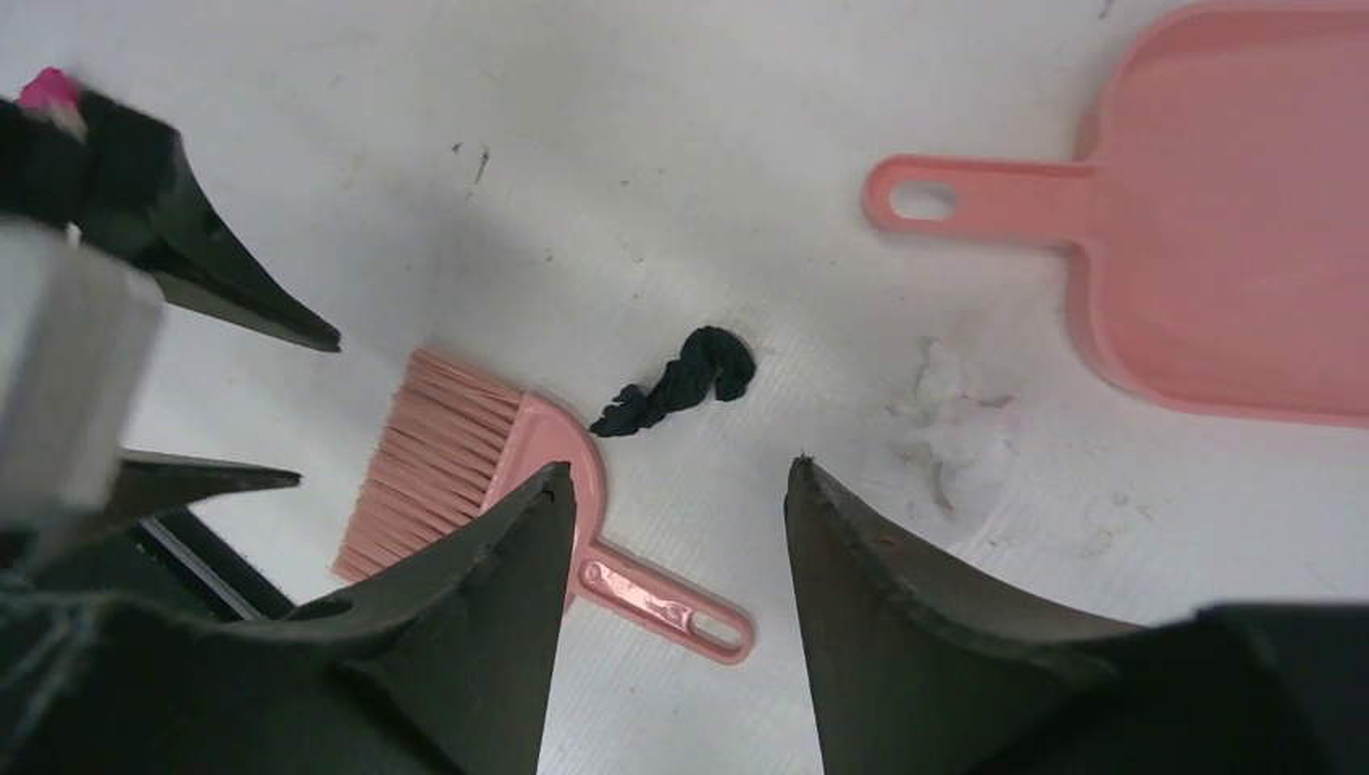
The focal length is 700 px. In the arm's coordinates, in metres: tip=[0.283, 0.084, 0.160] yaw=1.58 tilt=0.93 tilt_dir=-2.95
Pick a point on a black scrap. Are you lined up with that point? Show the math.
Black scrap: pixel (715, 364)
Spot straight below the gripper: (764, 446)
Gap right in the image ≈ -0.018 m
Gap up in the image ≈ 0.033 m
Image right, in the arm's axes = (cos(yaw), sin(yaw)) = (cos(1.58), sin(1.58)) = (-0.009, 1.000)
Image up, in the arm's axes = (-sin(yaw), cos(yaw)) = (-1.000, -0.009)
Move = gap right × image right + gap up × image up = -0.018 × (-0.009, 1.000) + 0.033 × (-1.000, -0.009) = (-0.033, -0.018) m
New position = tip + move = (0.283, 0.084) + (-0.033, -0.018) = (0.250, 0.066) m
Length of the move = √((-0.033)² + (-0.018)²) = 0.038 m
Lined up (within 0.02 m)? 0.038 ≥ 0.02, so no
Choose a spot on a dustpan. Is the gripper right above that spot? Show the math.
Dustpan: pixel (1205, 202)
Spot straight below the gripper: (764, 446)
Gap right in the image ≈ 0.163 m
Gap up in the image ≈ 0.091 m
Image right, in the arm's axes = (cos(yaw), sin(yaw)) = (cos(1.58), sin(1.58)) = (-0.009, 1.000)
Image up, in the arm's axes = (-sin(yaw), cos(yaw)) = (-1.000, -0.009)
Move = gap right × image right + gap up × image up = 0.163 × (-0.009, 1.000) + 0.091 × (-1.000, -0.009) = (-0.092, 0.162) m
New position = tip + move = (0.283, 0.084) + (-0.092, 0.162) = (0.191, 0.246) m
Length of the move = √((-0.092)² + 0.162²) = 0.186 m
Lined up (within 0.02 m)? 0.186 ≥ 0.02, so no
